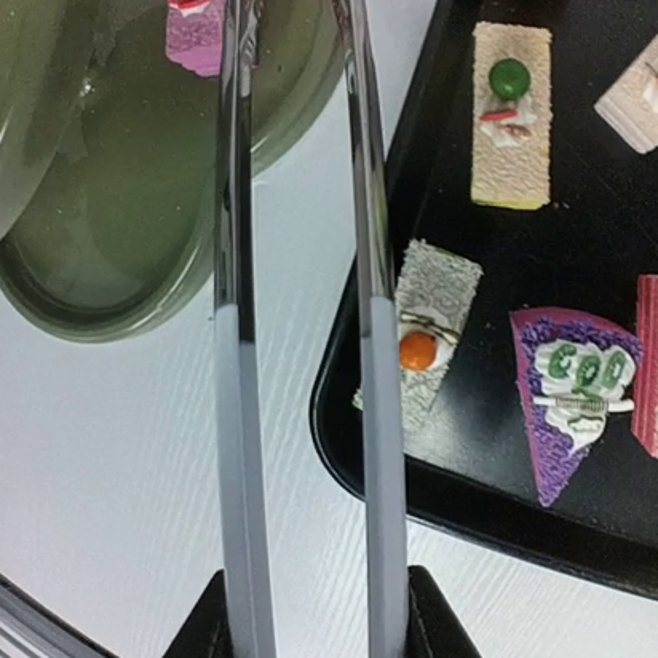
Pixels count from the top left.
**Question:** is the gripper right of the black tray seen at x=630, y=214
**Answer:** No

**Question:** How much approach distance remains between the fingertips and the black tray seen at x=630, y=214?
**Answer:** About 130 mm

